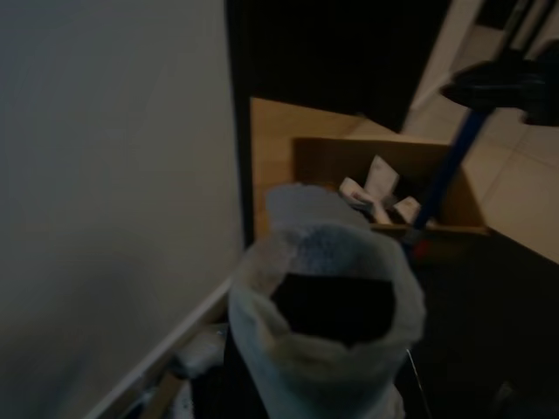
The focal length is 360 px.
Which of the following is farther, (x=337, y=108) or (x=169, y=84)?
(x=337, y=108)

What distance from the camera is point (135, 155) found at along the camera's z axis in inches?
15.04

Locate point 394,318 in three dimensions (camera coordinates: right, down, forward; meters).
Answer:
(0.033, 0.033, 0.105)

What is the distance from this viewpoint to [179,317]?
637 millimetres

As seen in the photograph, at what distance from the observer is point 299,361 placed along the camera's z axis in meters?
0.112

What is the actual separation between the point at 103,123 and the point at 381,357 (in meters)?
0.325

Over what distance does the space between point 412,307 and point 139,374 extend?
632mm

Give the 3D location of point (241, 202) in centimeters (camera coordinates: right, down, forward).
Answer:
(-6.8, -0.7, 58.7)

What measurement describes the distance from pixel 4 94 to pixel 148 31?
128 mm

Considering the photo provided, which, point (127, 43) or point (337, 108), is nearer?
point (127, 43)

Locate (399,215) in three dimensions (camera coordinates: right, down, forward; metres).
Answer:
(0.284, 0.019, 0.866)

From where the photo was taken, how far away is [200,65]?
15.35 inches

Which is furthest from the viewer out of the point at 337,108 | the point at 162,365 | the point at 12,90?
the point at 337,108

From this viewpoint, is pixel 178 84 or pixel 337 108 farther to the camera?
pixel 337 108

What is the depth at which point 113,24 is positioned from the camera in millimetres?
291

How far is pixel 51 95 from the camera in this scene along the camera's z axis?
0.928ft

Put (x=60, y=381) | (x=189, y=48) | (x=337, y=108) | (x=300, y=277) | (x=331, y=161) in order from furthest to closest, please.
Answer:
(x=337, y=108), (x=331, y=161), (x=60, y=381), (x=189, y=48), (x=300, y=277)

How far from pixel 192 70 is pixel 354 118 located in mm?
895

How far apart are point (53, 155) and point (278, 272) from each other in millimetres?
288

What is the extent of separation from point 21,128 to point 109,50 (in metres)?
0.095

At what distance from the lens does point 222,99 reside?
0.441 meters

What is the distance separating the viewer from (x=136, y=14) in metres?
0.303

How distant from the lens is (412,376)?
684 mm
